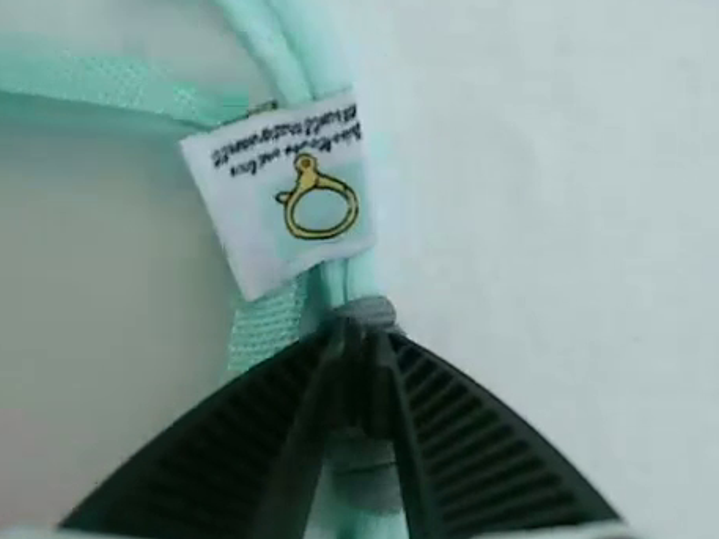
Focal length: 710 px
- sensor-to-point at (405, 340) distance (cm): 13
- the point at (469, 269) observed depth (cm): 15
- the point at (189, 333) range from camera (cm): 15
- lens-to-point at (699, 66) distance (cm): 14
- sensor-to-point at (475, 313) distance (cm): 15
